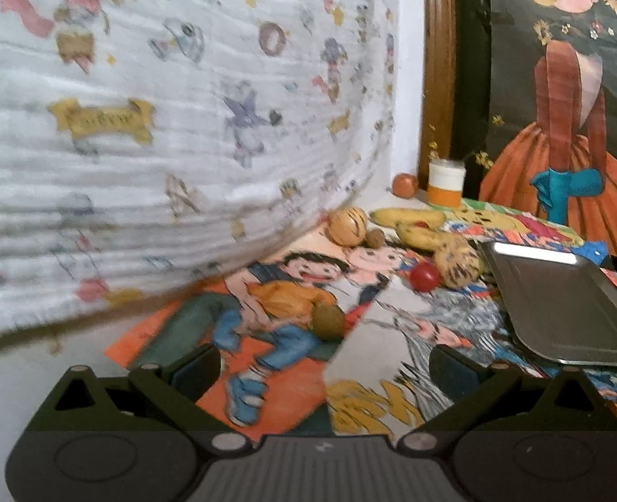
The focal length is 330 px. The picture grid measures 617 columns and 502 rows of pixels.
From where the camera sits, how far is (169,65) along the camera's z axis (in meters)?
0.18

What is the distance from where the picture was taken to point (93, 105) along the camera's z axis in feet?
0.47

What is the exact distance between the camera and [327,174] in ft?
1.36

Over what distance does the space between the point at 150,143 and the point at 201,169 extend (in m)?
0.05

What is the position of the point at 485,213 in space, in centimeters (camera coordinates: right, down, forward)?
(40.2, -8.9, 66.1)

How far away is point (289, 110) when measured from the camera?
1.003 feet

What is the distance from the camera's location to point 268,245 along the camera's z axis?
33.8 cm

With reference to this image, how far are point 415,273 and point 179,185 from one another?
239mm

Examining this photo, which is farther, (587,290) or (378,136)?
(378,136)

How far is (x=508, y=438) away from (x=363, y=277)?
30.5cm

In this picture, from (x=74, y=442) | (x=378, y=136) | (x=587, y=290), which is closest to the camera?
(x=74, y=442)

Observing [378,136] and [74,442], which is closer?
[74,442]

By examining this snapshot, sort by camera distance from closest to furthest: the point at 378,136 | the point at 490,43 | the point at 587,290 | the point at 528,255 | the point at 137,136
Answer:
1. the point at 137,136
2. the point at 587,290
3. the point at 528,255
4. the point at 378,136
5. the point at 490,43

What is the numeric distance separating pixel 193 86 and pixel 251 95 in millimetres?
65

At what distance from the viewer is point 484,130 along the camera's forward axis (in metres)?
0.85

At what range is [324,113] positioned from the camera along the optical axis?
1.204 ft

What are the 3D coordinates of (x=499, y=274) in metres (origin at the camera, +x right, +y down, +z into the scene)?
(0.228, 0.026, 0.342)

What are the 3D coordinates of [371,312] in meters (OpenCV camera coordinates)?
(0.050, 0.049, 0.258)

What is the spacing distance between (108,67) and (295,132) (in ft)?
0.69

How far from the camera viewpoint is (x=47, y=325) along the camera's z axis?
0.526 ft

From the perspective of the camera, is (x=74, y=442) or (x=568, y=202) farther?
(x=568, y=202)

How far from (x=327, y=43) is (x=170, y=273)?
1.020 ft

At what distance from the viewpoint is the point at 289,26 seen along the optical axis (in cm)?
26.4
